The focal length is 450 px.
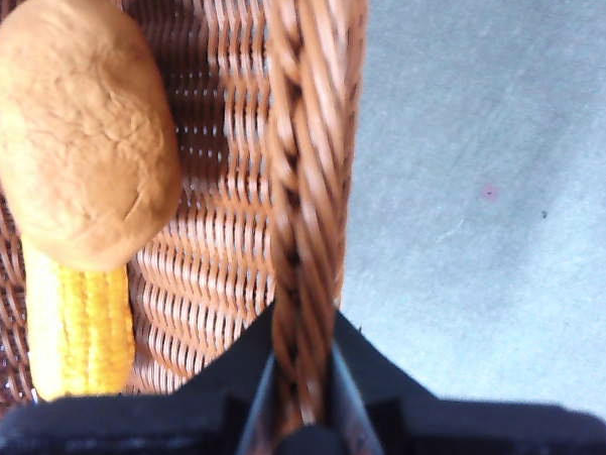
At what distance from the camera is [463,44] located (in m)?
0.301

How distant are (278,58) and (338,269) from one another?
0.154ft

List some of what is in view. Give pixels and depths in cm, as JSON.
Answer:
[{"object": "yellow corn cob", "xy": [82, 329], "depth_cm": 19.9}, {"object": "potato", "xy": [77, 132], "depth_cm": 14.2}]

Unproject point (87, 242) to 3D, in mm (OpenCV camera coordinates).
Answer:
(-70, 5, 148)

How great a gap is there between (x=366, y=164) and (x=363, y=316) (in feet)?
0.369

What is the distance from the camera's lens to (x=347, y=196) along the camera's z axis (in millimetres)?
96

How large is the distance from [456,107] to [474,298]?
5.24 inches

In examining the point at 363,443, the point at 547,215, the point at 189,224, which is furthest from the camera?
the point at 547,215

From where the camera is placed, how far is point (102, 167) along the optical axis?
14.5 centimetres

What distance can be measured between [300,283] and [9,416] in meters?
0.055

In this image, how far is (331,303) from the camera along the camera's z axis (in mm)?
99

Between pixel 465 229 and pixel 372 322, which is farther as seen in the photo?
pixel 372 322

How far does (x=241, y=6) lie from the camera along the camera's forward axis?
6.35 inches

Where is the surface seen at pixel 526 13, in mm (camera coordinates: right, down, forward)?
(146, -139, 294)

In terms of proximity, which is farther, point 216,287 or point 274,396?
point 216,287

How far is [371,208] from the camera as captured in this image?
328 mm

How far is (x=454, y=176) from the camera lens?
1.030 ft

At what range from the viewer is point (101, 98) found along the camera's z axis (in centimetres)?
14.4
